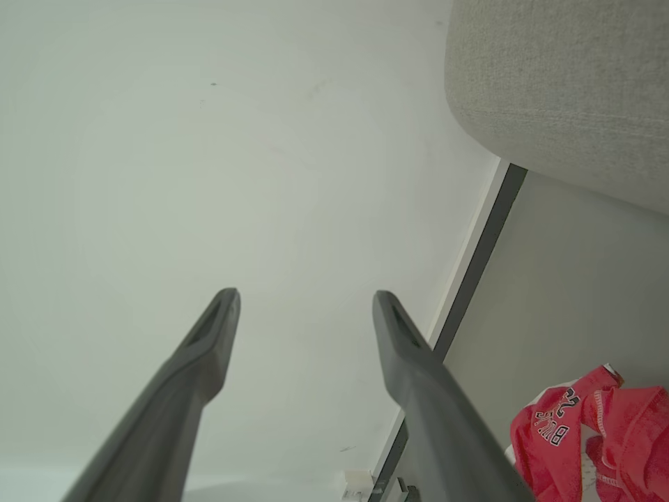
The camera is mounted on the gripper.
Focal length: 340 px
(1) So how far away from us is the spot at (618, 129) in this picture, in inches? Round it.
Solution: 8 inches
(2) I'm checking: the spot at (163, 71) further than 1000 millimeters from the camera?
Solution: no
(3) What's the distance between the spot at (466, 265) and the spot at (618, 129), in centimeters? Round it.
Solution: 59 centimeters
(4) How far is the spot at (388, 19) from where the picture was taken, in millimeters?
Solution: 559 millimeters
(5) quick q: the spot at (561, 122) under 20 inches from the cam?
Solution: yes
